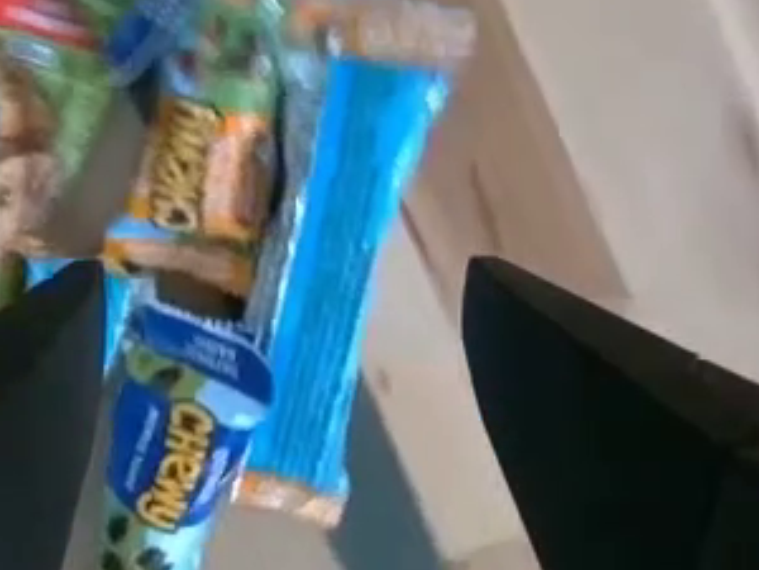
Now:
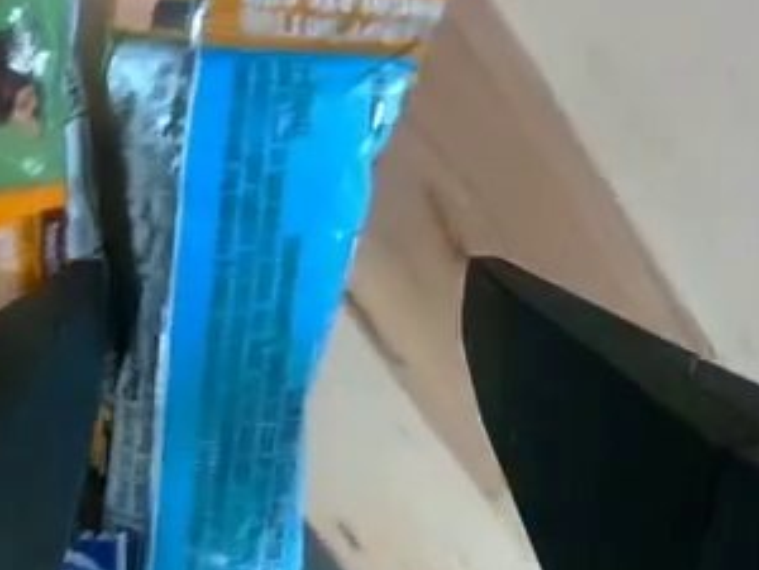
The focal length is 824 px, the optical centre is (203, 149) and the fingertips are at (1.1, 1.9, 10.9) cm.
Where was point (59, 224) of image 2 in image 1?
[261, 139]
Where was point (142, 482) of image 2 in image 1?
[273, 296]
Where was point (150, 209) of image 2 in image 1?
[299, 142]
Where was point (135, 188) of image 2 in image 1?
[291, 130]
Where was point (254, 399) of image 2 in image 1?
[345, 252]
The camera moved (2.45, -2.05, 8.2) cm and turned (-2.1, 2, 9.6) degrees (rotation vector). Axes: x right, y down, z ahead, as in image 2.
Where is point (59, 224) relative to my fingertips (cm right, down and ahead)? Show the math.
Match in image 1: (261, 139)
Lens distortion: small
Without the rotation = (261, 139) rotated by (2.1, -2, -9.6) degrees = (227, 102)
Disparity in x = 227 - 59 = 168 px
Pixels from centre = 227 - 203 = 24 px
Depth = (focal length * move right - pixels from centre * move ahead) / disparity = (824 * 2.45 - 24 * 8.2) / 168 = (2018.8 - 196.8) / 168 = 1822 / 168 = 10.8 cm
Right of the camera = (x - centre x) * depth / focal length = (59 - 203) * 10.8 / 824 = -1.9 cm
Down from the camera = (y - centre y) * depth / focal length = (224 - 149) * 10.8 / 824 = 1.0 cm
From the fingertips = (right, down, depth) - fingertips = (-1.9, 1.0, 10.8) - (1.1, 1.9, 10.9) = (-3.0, -0.9, -0.1) cm
Is that point where the fingertips would close? maybe
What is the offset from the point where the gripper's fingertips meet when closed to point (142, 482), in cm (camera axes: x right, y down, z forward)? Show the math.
Match in image 1: (273, 296)
Lens distortion: small
Without the rotation = (273, 296) rotated by (2.1, -2, -9.6) degrees = (265, 254)
Disparity in y = 254 - 482 = -228 px
Pixels from centre = 254 - 149 = 105 px
Depth = (focal length * move down - pixels from centre * move ahead) / disparity = (824 * (-2.05) - 105 * 8.2) / (-228) = (-1689.2 - 861) / (-228) = -2550.2 / (-228) = 11.2 cm
Right of the camera = (x - centre x) * depth / focal length = (142 - 203) * 11.2 / 824 = -0.8 cm
Down from the camera = (y - centre y) * depth / focal length = (482 - 149) * 11.2 / 824 = 4.5 cm
From the fingertips = (right, down, depth) - fingertips = (-0.8, 4.5, 11.2) - (1.1, 1.9, 10.9) = (-1.9, 2.6, 0.3) cm
Is that point where the fingertips would close? no
